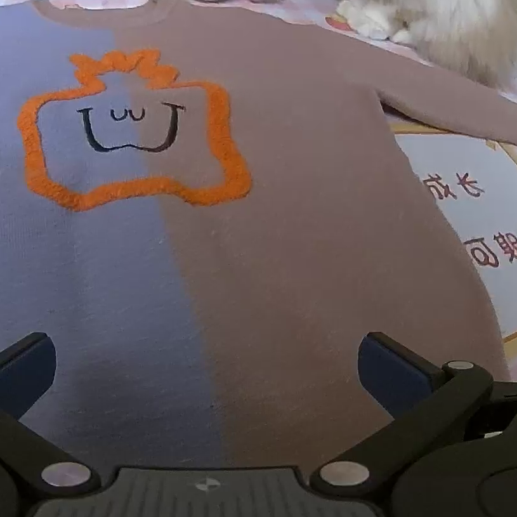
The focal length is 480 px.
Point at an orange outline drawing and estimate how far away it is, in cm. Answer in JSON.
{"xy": [236, 186], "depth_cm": 27.4}
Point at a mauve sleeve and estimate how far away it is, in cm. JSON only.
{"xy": [429, 94], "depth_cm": 41.2}
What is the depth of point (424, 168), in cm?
33.4
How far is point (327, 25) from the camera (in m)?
0.499
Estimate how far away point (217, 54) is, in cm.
38.1
